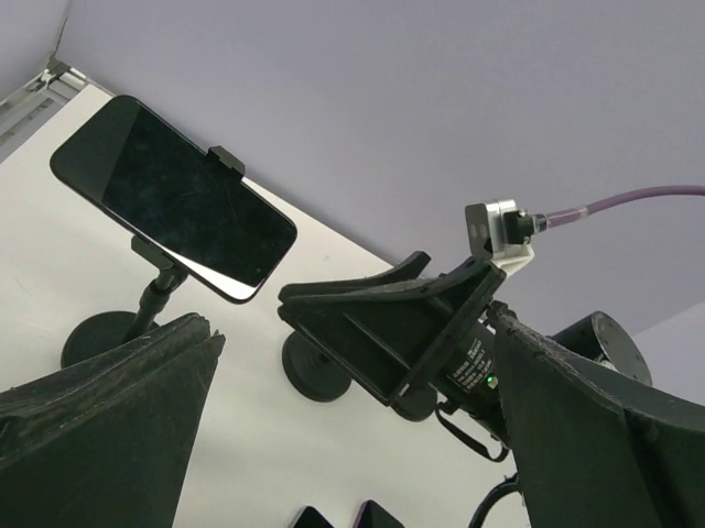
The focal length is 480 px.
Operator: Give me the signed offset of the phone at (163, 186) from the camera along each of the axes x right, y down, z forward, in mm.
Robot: (-125, -51, 293)
